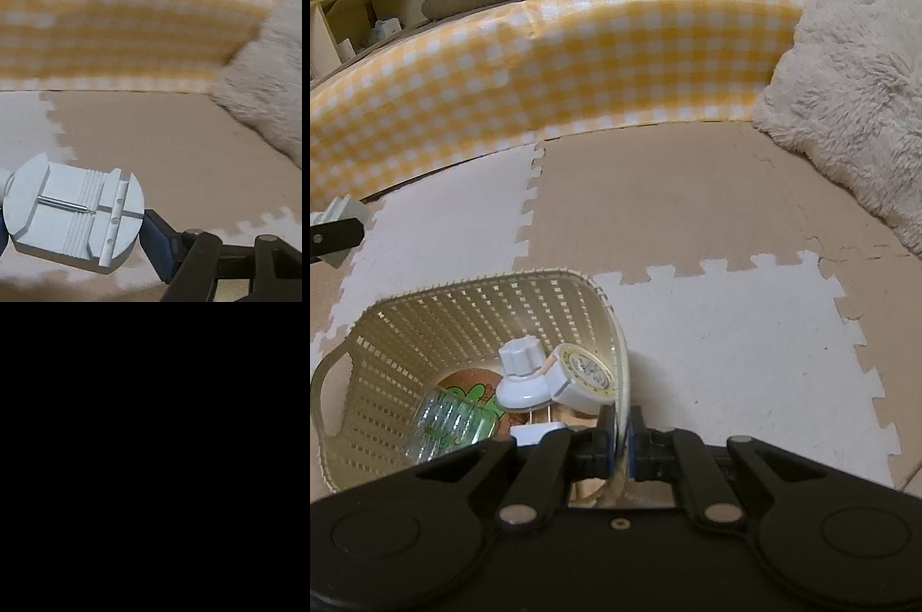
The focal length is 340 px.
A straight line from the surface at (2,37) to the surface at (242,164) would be 38 cm long.
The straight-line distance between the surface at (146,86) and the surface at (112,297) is 37 cm.
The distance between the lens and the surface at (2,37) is 37 cm.
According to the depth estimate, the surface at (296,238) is 42 cm from the camera.
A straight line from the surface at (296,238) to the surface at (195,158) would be 18 cm long.
